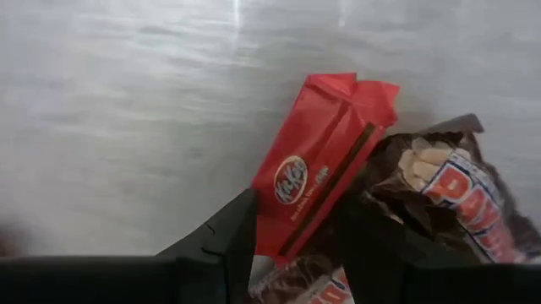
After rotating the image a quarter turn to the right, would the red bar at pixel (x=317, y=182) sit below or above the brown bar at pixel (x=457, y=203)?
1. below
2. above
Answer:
2
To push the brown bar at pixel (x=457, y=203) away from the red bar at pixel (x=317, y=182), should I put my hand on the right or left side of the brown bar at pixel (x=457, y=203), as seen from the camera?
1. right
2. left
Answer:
2
